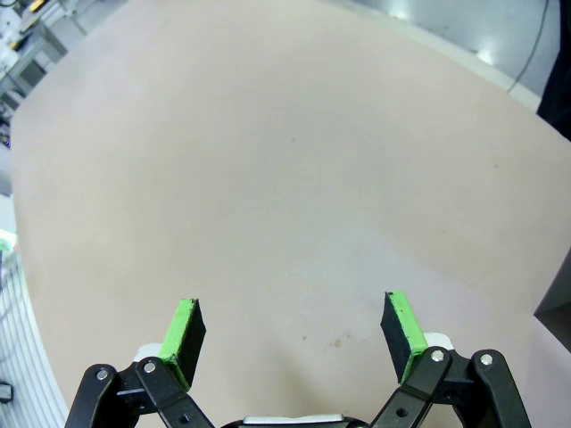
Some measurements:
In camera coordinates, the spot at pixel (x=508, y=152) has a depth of 25.2cm.
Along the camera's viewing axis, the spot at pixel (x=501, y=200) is 24.0cm out.
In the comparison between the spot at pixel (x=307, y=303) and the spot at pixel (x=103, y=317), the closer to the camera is the spot at pixel (x=307, y=303).
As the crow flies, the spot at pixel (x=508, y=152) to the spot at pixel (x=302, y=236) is 21.4cm.
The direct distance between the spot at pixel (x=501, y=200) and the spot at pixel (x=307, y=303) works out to 19.2cm.
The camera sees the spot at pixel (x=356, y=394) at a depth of 21.7cm.
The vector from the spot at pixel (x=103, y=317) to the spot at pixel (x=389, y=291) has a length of 28.7cm.
